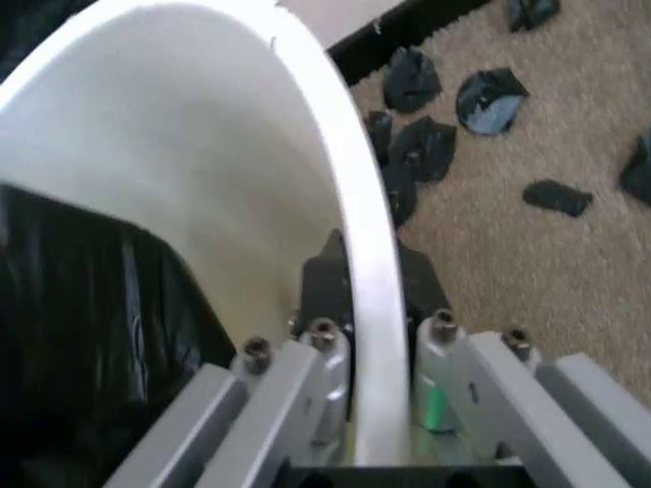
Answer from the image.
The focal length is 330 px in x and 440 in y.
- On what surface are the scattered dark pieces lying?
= A beige carpet.
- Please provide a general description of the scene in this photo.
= A robotic gripper with grey, bolted fingers is positioned on either side of the rim of a white, curved container. Glossy black material that resembles plastic sheeting is visible at the left. Several crumpled dark pieces lie on the beige carpet to the right.
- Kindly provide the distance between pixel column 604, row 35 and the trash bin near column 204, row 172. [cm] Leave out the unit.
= 40.3
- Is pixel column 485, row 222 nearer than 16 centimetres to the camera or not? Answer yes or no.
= no
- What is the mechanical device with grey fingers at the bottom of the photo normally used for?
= It is normally used for grasping and holding objects.
